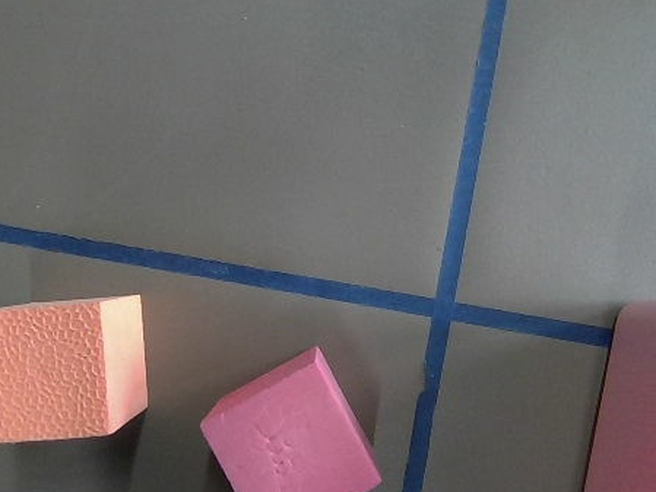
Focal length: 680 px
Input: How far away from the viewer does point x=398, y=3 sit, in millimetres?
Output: 359
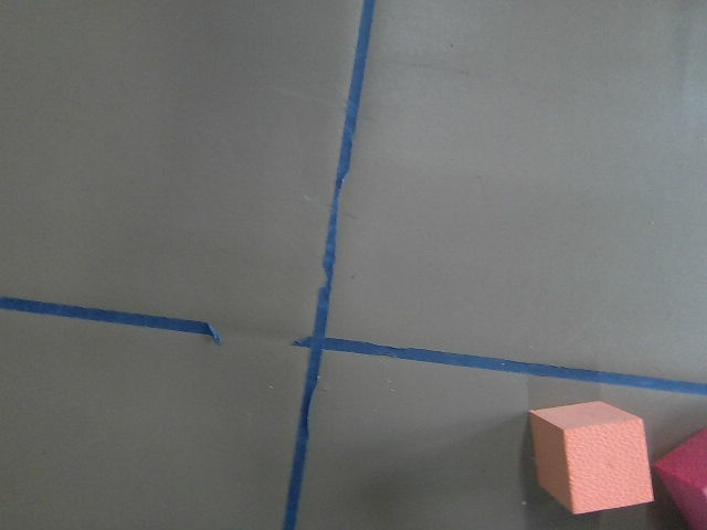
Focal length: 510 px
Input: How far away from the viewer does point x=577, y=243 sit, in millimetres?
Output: 430
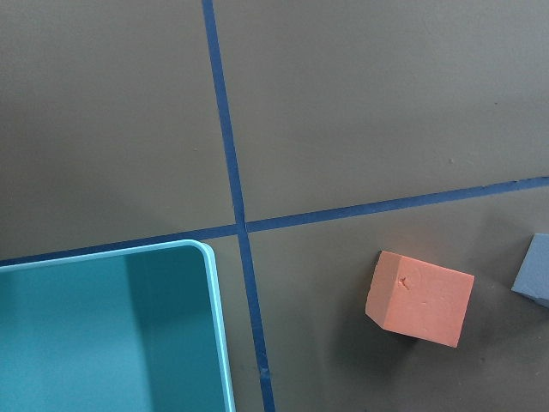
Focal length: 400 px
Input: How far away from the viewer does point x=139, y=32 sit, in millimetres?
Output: 368
